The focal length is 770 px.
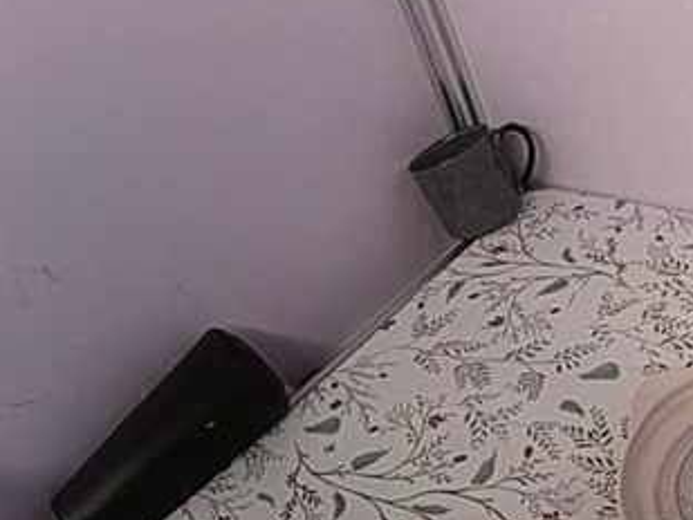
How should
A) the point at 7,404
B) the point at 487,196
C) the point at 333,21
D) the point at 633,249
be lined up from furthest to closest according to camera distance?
the point at 487,196 > the point at 333,21 > the point at 633,249 > the point at 7,404

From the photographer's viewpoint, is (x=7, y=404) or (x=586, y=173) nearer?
(x=7, y=404)

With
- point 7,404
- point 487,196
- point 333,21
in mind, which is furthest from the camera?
point 487,196

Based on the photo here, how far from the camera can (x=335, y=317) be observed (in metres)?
0.763

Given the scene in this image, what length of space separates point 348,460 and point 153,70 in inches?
13.67

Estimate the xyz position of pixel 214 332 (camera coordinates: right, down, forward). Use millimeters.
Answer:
(-111, 61, 633)

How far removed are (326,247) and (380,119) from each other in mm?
139

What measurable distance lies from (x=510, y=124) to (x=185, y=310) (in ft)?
1.229

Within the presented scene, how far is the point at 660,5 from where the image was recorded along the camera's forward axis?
22.12 inches

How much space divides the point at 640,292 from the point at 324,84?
1.111 ft

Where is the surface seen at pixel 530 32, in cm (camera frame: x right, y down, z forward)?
(17.4, -21.2, 68.2)

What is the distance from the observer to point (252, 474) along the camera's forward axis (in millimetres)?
597

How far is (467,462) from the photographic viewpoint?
0.527m

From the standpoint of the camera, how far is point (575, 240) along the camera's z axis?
2.274ft

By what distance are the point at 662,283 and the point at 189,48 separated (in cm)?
43.6

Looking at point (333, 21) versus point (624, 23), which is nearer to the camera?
point (624, 23)

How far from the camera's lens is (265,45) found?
65.8cm

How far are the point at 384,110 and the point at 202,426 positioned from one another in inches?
14.17

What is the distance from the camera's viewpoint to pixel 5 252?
21.55 inches

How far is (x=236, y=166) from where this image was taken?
66.4cm

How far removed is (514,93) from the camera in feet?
2.444

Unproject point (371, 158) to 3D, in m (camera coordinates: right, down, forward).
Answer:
(0.025, -0.101, 0.756)

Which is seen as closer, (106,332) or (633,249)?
(106,332)
